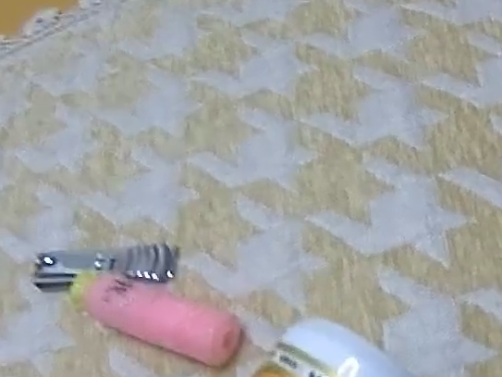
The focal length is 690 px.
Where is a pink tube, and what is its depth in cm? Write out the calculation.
Location: (153, 314)
Edge pixels: (145, 342), (165, 288)
Size in the image = √((165 - 145)² + (342 - 288)²) = 58 px
Physical size ≈ 1.8 cm
Distance = focal length · physical size / size in the image = 690 · 1.8 / 58 = 21.4 cm
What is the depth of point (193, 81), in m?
0.27
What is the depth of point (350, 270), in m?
0.21
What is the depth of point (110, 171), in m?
0.26
